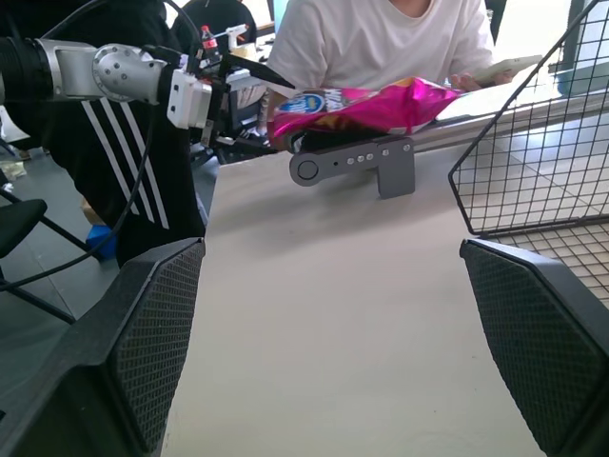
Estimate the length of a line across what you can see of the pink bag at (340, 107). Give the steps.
Physical span ≈ 18.4 cm
Endpoints: (276, 109), (447, 105)
Span in the image = √((447 - 276)² + (109 - 105)²) = 171 px
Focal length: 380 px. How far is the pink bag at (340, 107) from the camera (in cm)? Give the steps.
Depth = focal length · physical span / span in the image = 380 · 18.4 / 171 = 40.9 cm
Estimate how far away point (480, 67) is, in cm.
87.9
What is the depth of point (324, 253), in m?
0.36
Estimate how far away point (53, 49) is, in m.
0.35
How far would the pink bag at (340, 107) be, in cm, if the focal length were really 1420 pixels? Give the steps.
Depth = focal length · physical span / span in the image = 1420 · 18.4 / 171 = 152.8 cm
